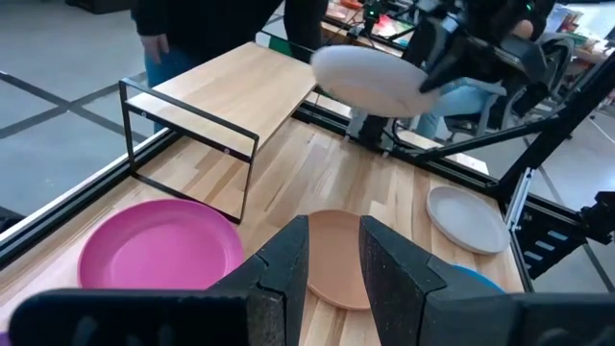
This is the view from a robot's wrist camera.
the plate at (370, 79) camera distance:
16.0 inches
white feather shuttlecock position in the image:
can't see any white feather shuttlecock
